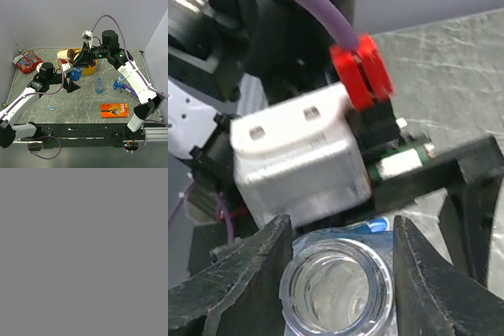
Is pixel (387, 174) at a shallower depth than the bottle located at (336, 313)?
Answer: nope
Say which is more distant from the camera: pixel (218, 299) or pixel (375, 187).
Answer: pixel (375, 187)
What's the depth to pixel (214, 333), in inches?
Answer: roughly 2.8 inches
